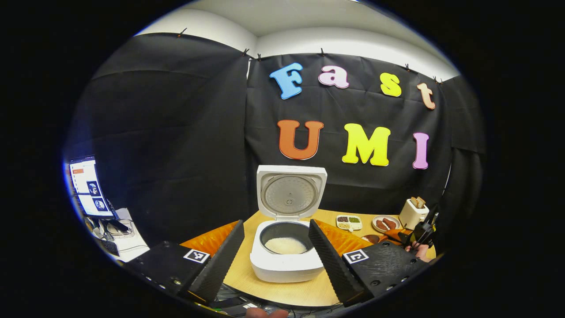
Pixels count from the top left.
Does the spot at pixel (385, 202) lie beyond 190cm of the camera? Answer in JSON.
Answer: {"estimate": false}
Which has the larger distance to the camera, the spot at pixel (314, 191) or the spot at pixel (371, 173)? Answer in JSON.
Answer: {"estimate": "spot at pixel (371, 173)"}
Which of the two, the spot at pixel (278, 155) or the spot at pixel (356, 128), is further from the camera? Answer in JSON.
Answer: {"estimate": "spot at pixel (278, 155)"}
